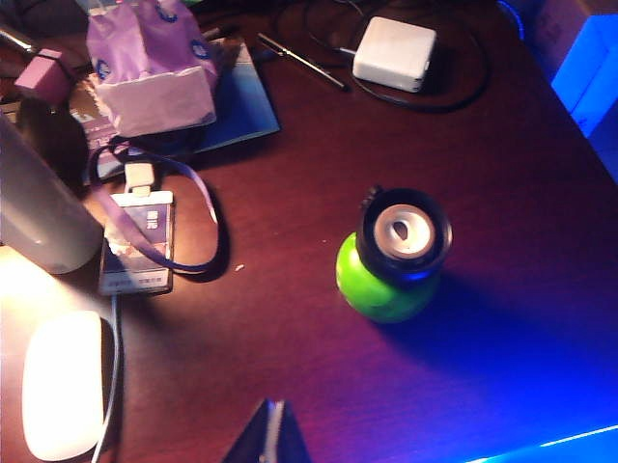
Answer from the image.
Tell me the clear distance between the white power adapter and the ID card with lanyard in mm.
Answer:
210
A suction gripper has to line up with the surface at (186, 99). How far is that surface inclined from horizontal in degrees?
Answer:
87
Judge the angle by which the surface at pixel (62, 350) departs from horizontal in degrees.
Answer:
5
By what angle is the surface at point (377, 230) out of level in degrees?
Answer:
18
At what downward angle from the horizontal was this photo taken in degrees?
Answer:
62
